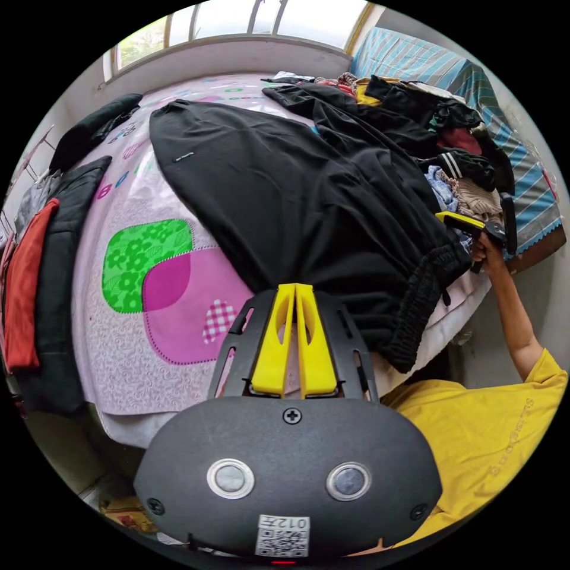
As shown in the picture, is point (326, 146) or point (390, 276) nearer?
point (390, 276)

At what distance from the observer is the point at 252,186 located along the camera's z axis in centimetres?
24.4

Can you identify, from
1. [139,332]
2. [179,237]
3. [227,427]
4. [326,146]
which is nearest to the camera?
[227,427]

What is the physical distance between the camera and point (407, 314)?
0.688ft

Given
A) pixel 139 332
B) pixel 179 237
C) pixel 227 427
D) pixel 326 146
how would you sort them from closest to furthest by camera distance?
1. pixel 227 427
2. pixel 139 332
3. pixel 179 237
4. pixel 326 146

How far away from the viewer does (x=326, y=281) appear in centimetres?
21.4

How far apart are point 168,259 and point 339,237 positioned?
0.806ft

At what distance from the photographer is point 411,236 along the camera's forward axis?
0.26 metres

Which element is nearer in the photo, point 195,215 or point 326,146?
point 195,215

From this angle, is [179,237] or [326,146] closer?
[179,237]

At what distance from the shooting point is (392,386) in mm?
211

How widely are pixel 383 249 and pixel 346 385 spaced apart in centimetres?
23.5

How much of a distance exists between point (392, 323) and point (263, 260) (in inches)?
7.80

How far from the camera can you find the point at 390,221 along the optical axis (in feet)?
0.78

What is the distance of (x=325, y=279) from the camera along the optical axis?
21.4 centimetres

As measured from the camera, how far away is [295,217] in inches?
9.38

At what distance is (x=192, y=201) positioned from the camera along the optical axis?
0.724 ft

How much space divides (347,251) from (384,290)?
8.0cm

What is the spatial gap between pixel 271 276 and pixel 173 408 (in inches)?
8.46

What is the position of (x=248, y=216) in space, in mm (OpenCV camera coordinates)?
(-56, -107, 228)

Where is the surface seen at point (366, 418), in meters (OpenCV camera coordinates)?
(0.027, 0.045, 0.044)

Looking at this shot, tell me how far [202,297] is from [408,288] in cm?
29.6

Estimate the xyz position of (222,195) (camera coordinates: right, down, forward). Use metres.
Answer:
(-0.102, -0.150, 0.232)
